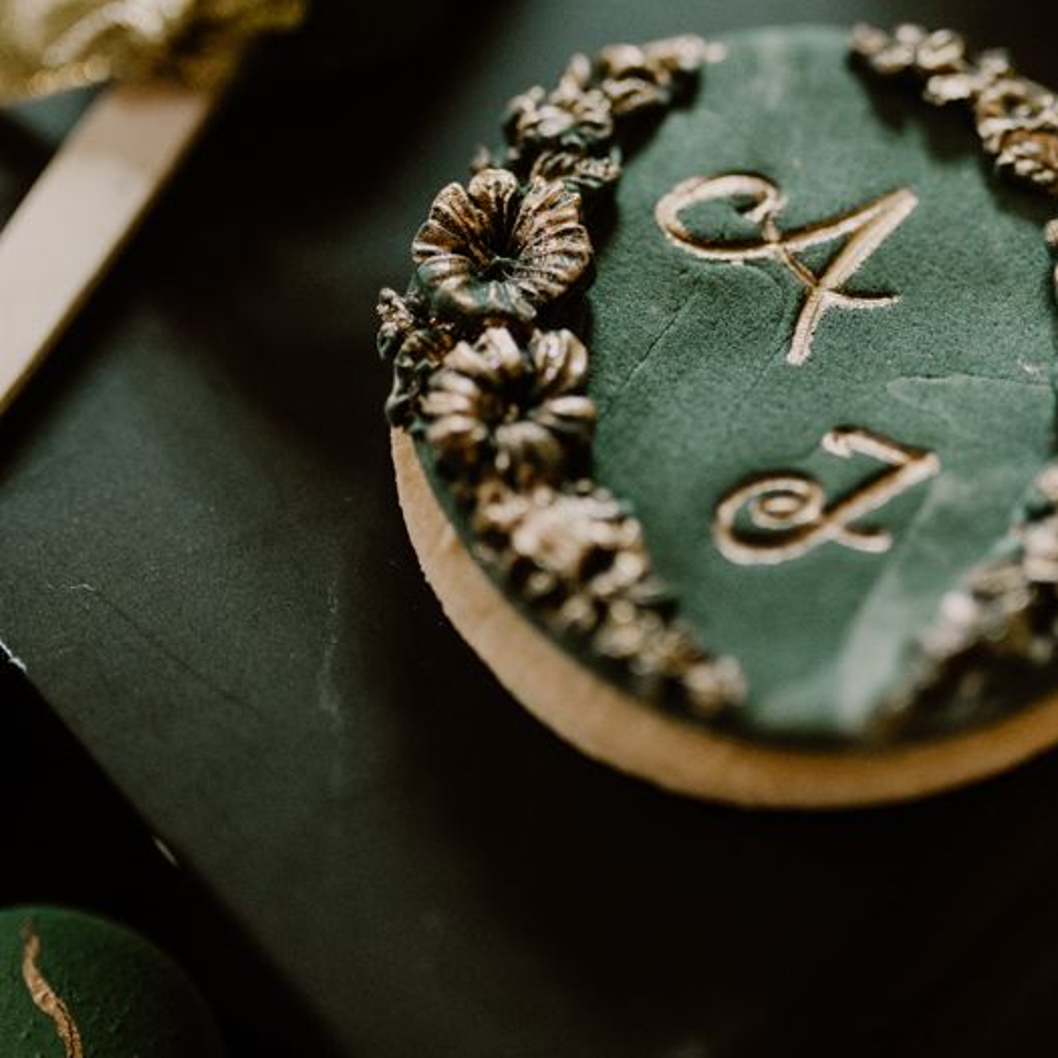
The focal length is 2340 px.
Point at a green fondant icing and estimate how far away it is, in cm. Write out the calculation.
Location: (857, 373)
Edges: (797, 29), (851, 742)
Apparent size = sqrt((851 - 797)^2 + (742 - 29)^2) = 715 px
Actual size: about 5.9 cm
Depth = focal length * actual size / apparent size = 2340 * 5.9 / 715 = 19.3 cm
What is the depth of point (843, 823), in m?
0.187
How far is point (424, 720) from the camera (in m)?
0.197
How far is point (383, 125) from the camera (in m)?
0.233
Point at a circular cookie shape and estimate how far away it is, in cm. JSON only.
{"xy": [815, 414], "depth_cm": 19.0}
